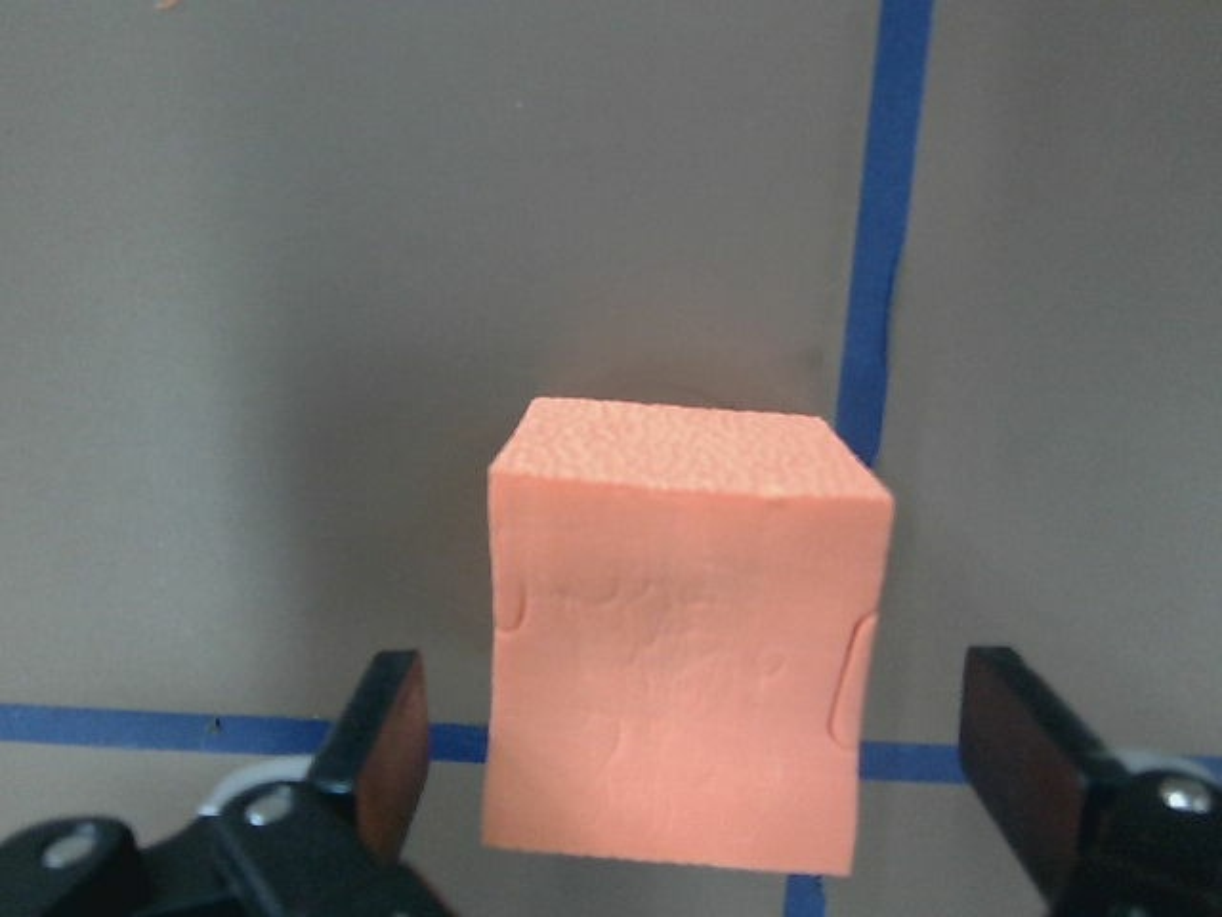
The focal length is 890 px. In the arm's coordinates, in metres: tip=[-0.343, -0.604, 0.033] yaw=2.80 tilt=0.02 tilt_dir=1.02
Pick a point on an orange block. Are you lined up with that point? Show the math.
Orange block: pixel (690, 554)
Where the gripper would land: (690, 672)
Gap right in the picture: about -0.001 m
Gap up in the picture: about 0.030 m
Picture right, in the arm's axes = (cos(yaw), sin(yaw)) = (cos(2.80), sin(2.80)) = (-0.942, 0.335)
Picture up, in the arm's axes = (-sin(yaw), cos(yaw)) = (-0.335, -0.942)
Move = gap right * picture right + gap up * picture up = -0.001 * (-0.942, 0.335) + 0.030 * (-0.335, -0.942) = (-0.009, -0.029) m
New position = tip + move = (-0.343, -0.604) + (-0.009, -0.029) = (-0.352, -0.633) m
Distance to move = sqrt((-0.009)^2 + (-0.029)^2) = 0.030 m
Lined up (within 0.02 m)? 0.030 >= 0.02, so no
